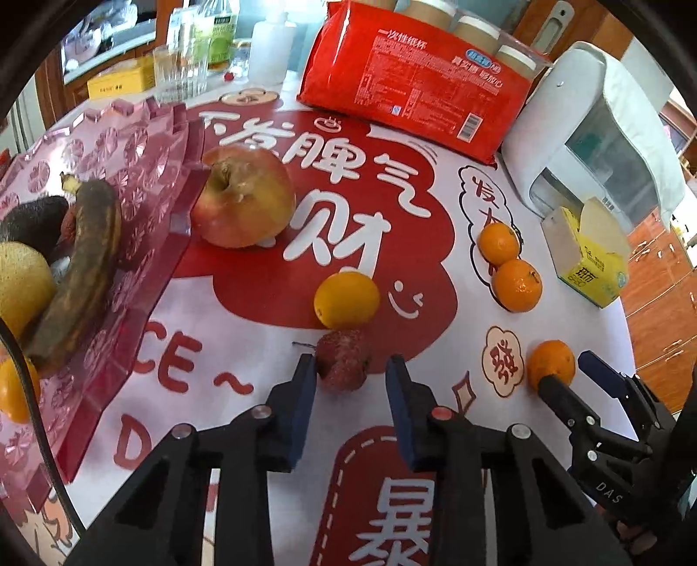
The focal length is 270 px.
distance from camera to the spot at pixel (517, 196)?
That's 0.318 m.

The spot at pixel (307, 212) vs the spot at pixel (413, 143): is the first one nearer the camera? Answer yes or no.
yes

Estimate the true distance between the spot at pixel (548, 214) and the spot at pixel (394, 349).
Around 0.330 m, point to point.

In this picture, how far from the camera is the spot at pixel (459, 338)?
About 0.173 m from the camera.

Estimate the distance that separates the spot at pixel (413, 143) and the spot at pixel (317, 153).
Approximately 0.140 m.

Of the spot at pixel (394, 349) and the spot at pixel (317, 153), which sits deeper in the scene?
Probably the spot at pixel (317, 153).

